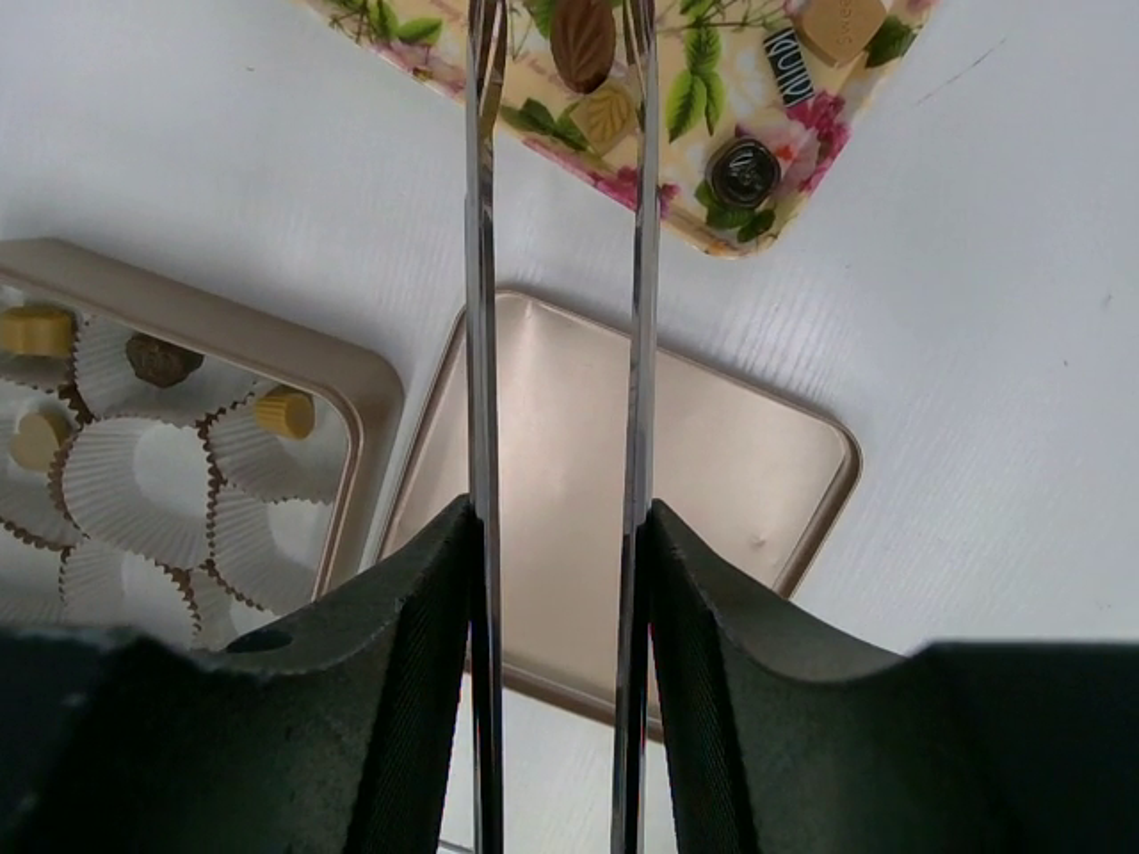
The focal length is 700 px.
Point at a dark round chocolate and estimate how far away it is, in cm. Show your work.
Position in the image: (744, 169)
Opposite edges: (720, 151), (766, 198)
Apparent size = √((766 - 720)² + (198 - 151)²) = 66 px
True size ≈ 2.5 cm
Distance from the camera = focal length · true size / apparent size = 700 · 2.5 / 66 = 26.5 cm
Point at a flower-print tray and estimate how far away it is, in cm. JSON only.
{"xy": [721, 96], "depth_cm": 26.2}
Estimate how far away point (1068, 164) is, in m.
0.27
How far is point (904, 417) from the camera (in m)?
0.30
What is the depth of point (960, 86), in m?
0.26
